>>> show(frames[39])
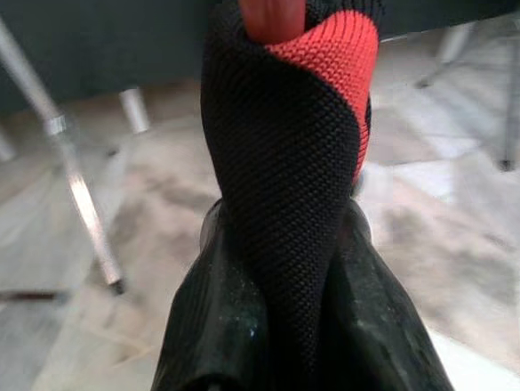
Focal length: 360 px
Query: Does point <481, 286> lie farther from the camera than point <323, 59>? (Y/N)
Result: Y
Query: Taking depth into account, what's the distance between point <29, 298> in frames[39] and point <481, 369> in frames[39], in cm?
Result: around 91 cm
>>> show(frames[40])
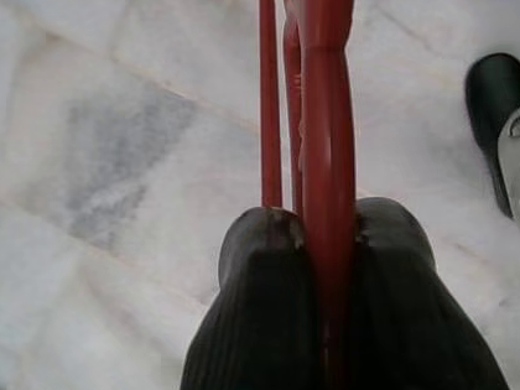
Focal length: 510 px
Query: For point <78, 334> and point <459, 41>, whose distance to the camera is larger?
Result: point <78, 334>
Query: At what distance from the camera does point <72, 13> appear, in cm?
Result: around 65 cm
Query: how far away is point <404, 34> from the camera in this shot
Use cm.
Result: around 56 cm
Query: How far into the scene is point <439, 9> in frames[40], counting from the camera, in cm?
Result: around 55 cm
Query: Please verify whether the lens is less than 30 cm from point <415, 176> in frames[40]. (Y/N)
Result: N
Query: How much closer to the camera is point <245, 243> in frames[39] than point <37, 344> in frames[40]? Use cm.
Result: 76 cm
